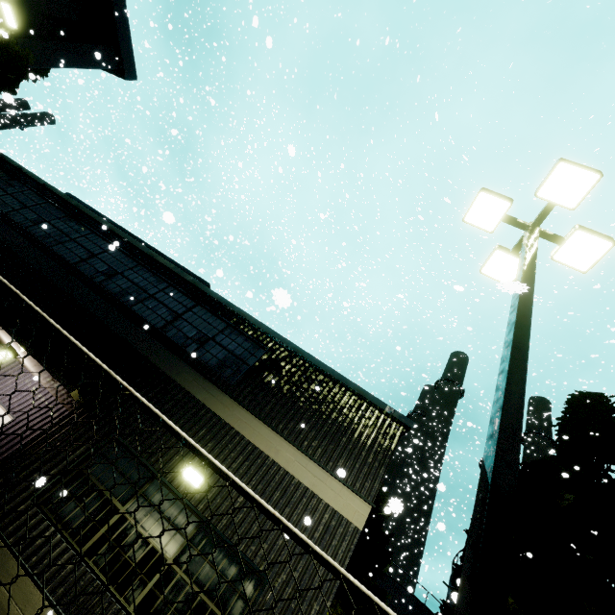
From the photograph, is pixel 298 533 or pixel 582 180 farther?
pixel 582 180

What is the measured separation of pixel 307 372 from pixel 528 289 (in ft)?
17.5

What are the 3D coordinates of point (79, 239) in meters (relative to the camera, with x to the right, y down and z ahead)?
(-7.67, -2.28, 10.33)

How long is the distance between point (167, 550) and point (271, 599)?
189 centimetres

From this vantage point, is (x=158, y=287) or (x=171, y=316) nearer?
(x=171, y=316)

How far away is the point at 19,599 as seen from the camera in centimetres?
439

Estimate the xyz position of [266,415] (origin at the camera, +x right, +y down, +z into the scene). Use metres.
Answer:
(-0.94, 2.48, 7.05)

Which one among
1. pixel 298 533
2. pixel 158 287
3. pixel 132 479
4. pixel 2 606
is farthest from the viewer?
pixel 158 287

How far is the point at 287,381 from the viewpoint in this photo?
7.79 meters

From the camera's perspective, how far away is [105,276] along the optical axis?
9375mm

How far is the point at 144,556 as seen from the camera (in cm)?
507

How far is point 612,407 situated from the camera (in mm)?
14977

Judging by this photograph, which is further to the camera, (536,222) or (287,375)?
(287,375)

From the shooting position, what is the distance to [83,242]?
404 inches

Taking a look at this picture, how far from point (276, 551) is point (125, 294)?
7594 mm

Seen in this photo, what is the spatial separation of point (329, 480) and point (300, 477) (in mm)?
602

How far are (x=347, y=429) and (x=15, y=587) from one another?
5973mm

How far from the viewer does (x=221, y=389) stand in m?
7.24

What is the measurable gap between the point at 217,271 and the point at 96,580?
509 cm

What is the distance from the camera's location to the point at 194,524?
18.1ft

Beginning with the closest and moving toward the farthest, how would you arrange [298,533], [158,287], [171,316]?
[298,533] → [171,316] → [158,287]

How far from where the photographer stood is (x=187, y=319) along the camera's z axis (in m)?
8.80

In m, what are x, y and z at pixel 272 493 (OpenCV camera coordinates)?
(-0.68, 3.60, 5.96)
